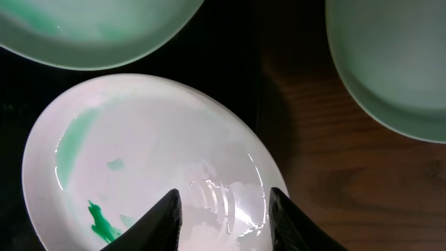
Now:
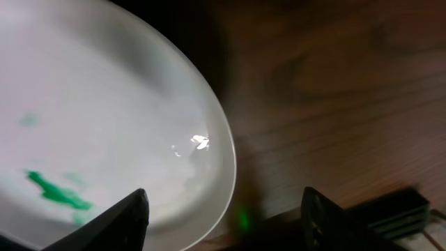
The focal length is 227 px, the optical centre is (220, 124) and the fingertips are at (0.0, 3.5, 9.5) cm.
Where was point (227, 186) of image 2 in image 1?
out of view
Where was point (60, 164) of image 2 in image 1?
[120, 206]
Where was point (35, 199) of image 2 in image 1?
[85, 229]
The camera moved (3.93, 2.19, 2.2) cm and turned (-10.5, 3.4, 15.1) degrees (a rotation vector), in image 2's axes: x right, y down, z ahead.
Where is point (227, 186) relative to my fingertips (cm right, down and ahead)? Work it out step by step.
Same point in image 1: out of view, so can't triangulate
Estimated depth ≈ 14.3 cm
Right of the camera = (x − centre x) × depth / focal length = (227 − 220) × 14.3 / 227 = 0.4 cm
Down from the camera = (y − centre y) × depth / focal length = (186 − 124) × 14.3 / 227 = 3.9 cm
From the fingertips = (right, down, depth) − fingertips = (0.4, 3.9, 14.3) − (0.0, 3.5, 9.5) = (0.4, 0.4, 4.8) cm
Between the fingers? no
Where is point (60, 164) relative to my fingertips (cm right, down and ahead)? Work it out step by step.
Same point in image 1: (120, 206)
Lens distortion: small
With the camera's turn undone = (120, 206) rotated by (10.5, -3.4, -15.1) degrees = (129, 187)
Disparity in x = 129 − 60 = 69 px
Pixels from centre = 129 − 220 = -91 px
Depth = (focal length × move right − pixels from centre × move ahead) / disparity = (227 × 3.93 − (-91) × 2.2) / 69 = (892.11 − (-200.2)) / 69 = 1092.31 / 69 = 15.8 cm
Right of the camera ≈ -11.3 cm
Down from the camera ≈ 2.8 cm
From the fingertips = (right, down, depth) − fingertips = (-11.3, 2.8, 15.8) − (0.0, 3.5, 9.5) = (-11.3, -0.7, 6.3) cm
Between the fingers? no
